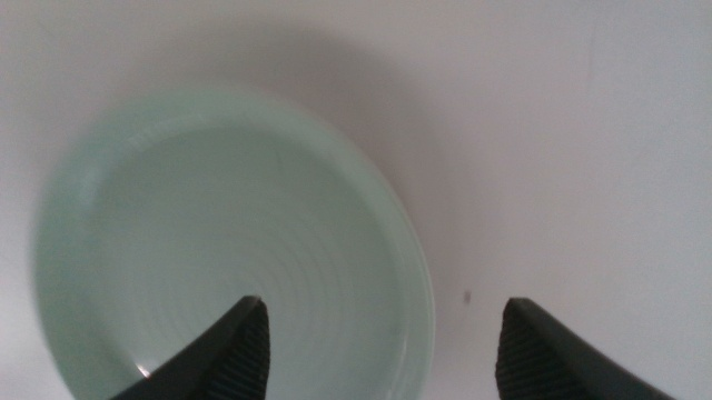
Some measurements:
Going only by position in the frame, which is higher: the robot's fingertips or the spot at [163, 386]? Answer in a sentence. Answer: In the frame, the robot's fingertips appear higher than the spot at [163, 386].
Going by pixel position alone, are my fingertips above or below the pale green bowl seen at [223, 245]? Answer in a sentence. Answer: In the image, the fingertips are below the pale green bowl seen at [223, 245].
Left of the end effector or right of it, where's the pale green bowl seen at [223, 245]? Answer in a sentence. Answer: To line up with the pale green bowl seen at [223, 245], the gripper must shift left.
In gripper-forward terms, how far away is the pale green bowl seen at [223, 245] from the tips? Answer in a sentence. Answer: In the pointing direction, the distance still to close between the jaws and the pale green bowl seen at [223, 245] is 11.4cm.
